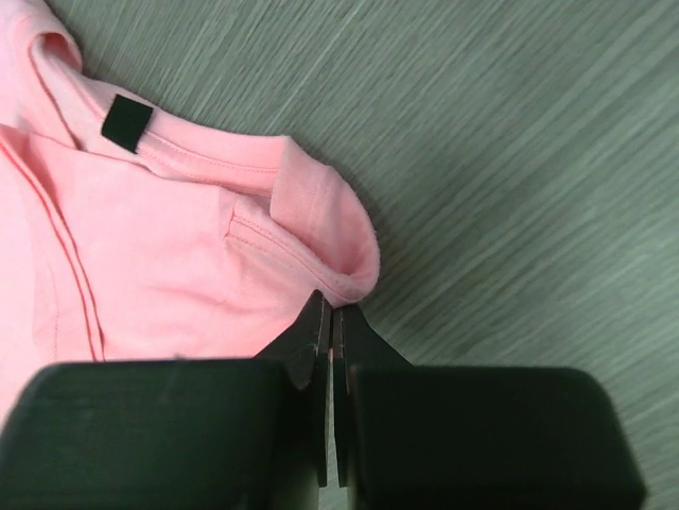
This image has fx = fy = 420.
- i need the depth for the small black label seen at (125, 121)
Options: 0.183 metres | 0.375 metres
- 0.183 metres
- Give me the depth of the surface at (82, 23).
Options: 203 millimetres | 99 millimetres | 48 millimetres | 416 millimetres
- 203 millimetres
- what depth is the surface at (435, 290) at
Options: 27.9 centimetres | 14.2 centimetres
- 14.2 centimetres
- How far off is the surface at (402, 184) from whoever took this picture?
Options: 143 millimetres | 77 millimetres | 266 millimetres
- 143 millimetres
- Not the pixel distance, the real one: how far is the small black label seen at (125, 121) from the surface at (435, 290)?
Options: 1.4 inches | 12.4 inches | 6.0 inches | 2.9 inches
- 6.0 inches
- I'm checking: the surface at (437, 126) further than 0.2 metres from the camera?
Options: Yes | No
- No
